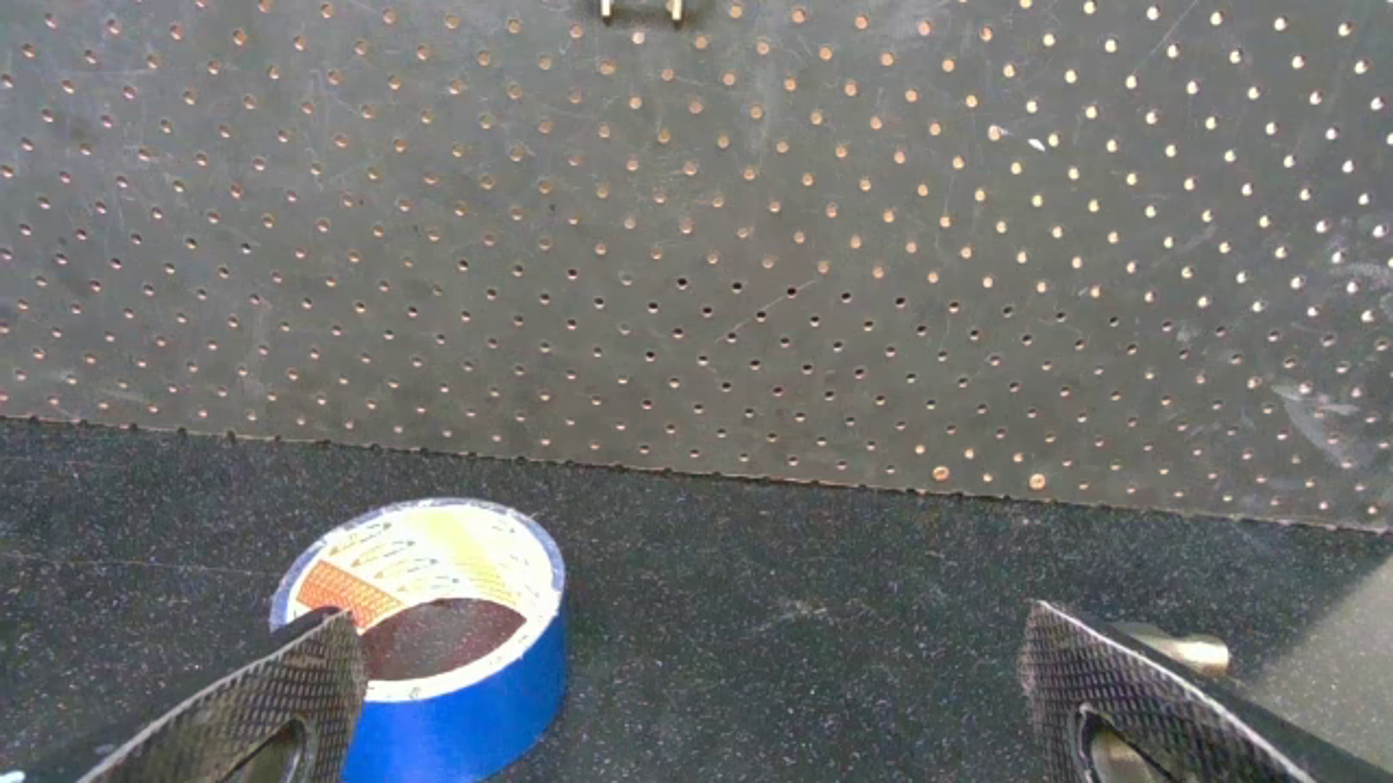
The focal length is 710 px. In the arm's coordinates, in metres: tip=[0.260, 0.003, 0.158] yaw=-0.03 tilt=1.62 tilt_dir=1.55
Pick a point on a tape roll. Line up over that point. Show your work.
Tape roll: at (442, 568)
Where the gripper would land: below the picture
Gap right in the picture ≈ -0.102 m
Gap up in the picture ≈ 0.134 m
Picture right, in the arm's axes = (cos(yaw), sin(yaw)) = (cos(-0.03), sin(-0.03)) = (1.000, -0.030)
Picture up, in the arm's axes = (-sin(yaw), cos(yaw)) = (0.030, 1.000)
Move = gap right · picture right + gap up · picture up = -0.102 · (1.000, -0.030) + 0.134 · (0.030, 1.000) = (-0.098, 0.137) m
Goal = tip + move = (0.260, 0.003) + (-0.098, 0.137) = (0.162, 0.140) m
Distance to move = √((-0.098)² + 0.137²) = 0.168 m
Lined up before moving (within 0.02 m)? 0.168 ≥ 0.02, so no
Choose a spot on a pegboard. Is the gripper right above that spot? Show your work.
Pegboard: at (926, 246)
Where the gripper would land: below the picture
Gap right in the picture ≈ 0.090 m
Gap up in the picture ≈ 0.248 m
Picture right, in the arm's axes = (cos(yaw), sin(yaw)) = (cos(-0.03), sin(-0.03)) = (1.000, -0.030)
Picture up, in the arm's axes = (-sin(yaw), cos(yaw)) = (0.030, 1.000)
Move = gap right · picture right + gap up · picture up = 0.090 · (1.000, -0.030) + 0.248 · (0.030, 1.000) = (0.097, 0.245) m
Goal = tip + move = (0.260, 0.003) + (0.097, 0.245) = (0.357, 0.248) m
Distance to move = √(0.097² + 0.245²) = 0.264 m
Lined up (within 0.02 m)? 0.264 ≥ 0.02, so no
